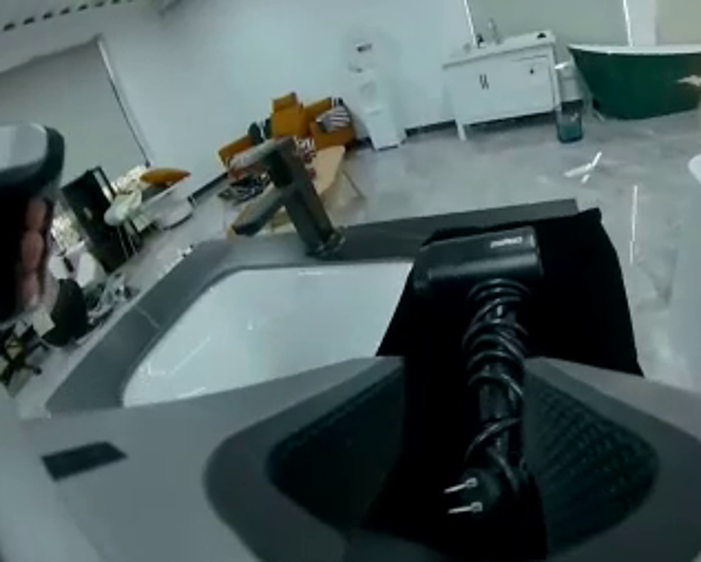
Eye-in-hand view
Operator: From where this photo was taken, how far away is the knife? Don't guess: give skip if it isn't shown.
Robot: skip
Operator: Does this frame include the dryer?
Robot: Yes.
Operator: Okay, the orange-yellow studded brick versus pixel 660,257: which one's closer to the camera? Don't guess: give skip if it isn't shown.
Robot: skip
